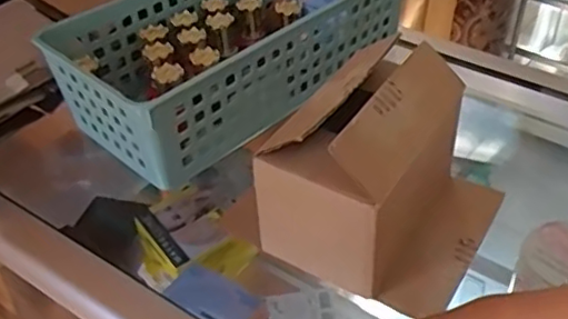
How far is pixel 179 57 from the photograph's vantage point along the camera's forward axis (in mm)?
491

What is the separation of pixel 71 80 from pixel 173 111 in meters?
0.093

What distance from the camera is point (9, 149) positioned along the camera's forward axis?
0.793 metres

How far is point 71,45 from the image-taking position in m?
0.501

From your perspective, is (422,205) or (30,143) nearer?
(422,205)

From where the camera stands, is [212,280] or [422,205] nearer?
[422,205]

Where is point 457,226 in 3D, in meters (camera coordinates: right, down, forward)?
(0.115, 0.044, 0.422)

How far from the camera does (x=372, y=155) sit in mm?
345

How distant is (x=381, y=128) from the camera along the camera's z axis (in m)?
0.358

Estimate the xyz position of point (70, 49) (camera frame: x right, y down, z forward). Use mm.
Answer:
(-159, -83, 503)

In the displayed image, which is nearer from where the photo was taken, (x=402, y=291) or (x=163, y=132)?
(x=402, y=291)

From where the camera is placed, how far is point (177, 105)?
1.392ft

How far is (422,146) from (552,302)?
127mm

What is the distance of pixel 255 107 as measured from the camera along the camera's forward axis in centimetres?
49.1

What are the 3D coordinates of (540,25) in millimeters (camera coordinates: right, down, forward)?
(837, -438, 2049)

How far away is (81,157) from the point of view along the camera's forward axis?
834 millimetres

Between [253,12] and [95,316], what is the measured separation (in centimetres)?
27.0

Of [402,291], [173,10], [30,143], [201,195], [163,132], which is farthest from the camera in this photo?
[30,143]

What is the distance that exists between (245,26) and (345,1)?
0.095 meters

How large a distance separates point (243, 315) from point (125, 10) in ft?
0.844

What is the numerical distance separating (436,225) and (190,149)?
0.176 metres

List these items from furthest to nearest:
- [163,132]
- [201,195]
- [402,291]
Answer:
[201,195], [163,132], [402,291]

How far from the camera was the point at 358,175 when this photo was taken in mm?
336
